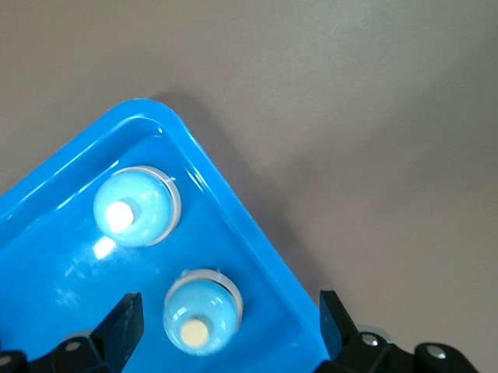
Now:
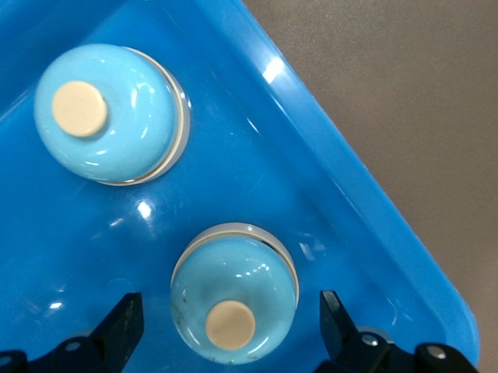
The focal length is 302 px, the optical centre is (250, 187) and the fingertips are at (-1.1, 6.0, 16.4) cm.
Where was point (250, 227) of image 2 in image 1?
[214, 273]
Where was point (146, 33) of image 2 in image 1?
[155, 153]
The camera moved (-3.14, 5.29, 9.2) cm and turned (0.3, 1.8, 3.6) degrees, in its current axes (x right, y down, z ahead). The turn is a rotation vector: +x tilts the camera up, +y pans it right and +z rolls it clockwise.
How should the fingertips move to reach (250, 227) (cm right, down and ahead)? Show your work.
Same point in image 1: (214, 273)
Lens distortion: small
With the camera's turn undone = (214, 273) rotated by (-0.3, -1.8, -3.6) degrees = (210, 277)
Shift in y = 277 − 227 = 50 px
Pixels from centre = 277 − 187 = 90 px
Depth = (focal length × move down − pixels from centre × move ahead) / shift = (302 × 5.29 − 90 × 9.2) / 50 = (1597.58 − 828) / 50 = 769.58 / 50 = 15.4 cm
Right of the camera = (x − centre x) × depth / focal length = (250 − 250) × 15.4 / 302 = 0.0 cm
Down from the camera = (y − centre y) × depth / focal length = (227 − 187) × 15.4 / 302 = 2.0 cm
From the fingertips = (right, down, depth) − fingertips = (0.0, 2.0, 15.4) − (-1.1, 6.0, 16.4) = (1.1, -4.0, -1.0) cm
Would the fingertips close on that exact spot? no
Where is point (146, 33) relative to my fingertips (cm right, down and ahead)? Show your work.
Same point in image 1: (155, 153)
Lens distortion: small
With the camera's turn undone = (155, 153) rotated by (-0.3, -1.8, -3.6) degrees = (143, 161)
Shift in y = 161 − 33 = 128 px
Pixels from centre = 161 − 187 = -26 px
Depth = (focal length × move down − pixels from centre × move ahead) / shift = (302 × 5.29 − (-26) × 9.2) / 128 = (1597.58 − (-239.2)) / 128 = 1836.78 / 128 = 14.3 cm
Right of the camera = (x − centre x) × depth / focal length = (146 − 250) × 14.3 / 302 = -4.9 cm
Down from the camera = (y − centre y) × depth / focal length = (33 − 187) × 14.3 / 302 = -7.3 cm
From the fingertips = (right, down, depth) − fingertips = (-4.9, -7.3, 14.3) − (-1.1, 6.0, 16.4) = (-3.8, -13.3, -2.1) cm
Would the fingertips close on that exact spot? no
